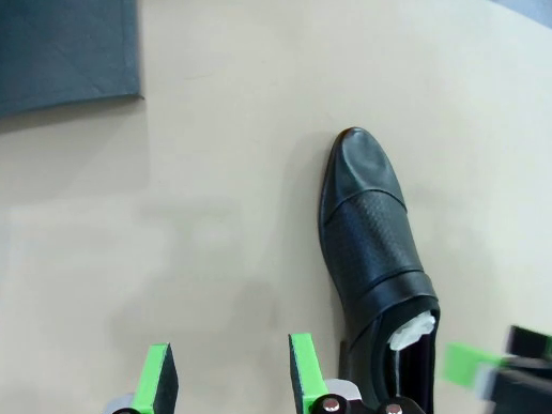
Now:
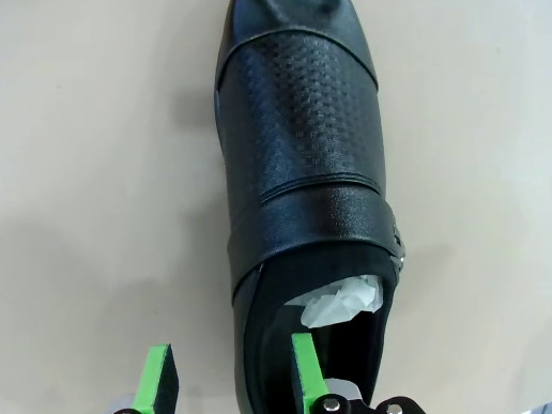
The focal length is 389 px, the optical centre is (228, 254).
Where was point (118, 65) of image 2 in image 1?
[258, 208]
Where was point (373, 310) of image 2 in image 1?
[429, 332]
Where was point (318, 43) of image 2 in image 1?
[379, 195]
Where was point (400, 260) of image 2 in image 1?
[435, 303]
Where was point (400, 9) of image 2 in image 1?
[409, 157]
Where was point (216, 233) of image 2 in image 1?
[321, 308]
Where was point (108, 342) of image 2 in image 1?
[254, 389]
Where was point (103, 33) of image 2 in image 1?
[246, 186]
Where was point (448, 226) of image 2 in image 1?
[447, 285]
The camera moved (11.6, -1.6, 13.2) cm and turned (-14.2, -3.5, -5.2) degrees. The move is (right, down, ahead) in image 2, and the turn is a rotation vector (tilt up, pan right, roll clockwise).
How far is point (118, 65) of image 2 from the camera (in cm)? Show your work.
In image 1: (258, 208)
Lens distortion: too large to triangulate
Depth by eye ≈ 19.2 cm
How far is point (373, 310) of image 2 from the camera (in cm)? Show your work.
In image 1: (429, 332)
Lens distortion: too large to triangulate
Depth by eye ≈ 14.9 cm
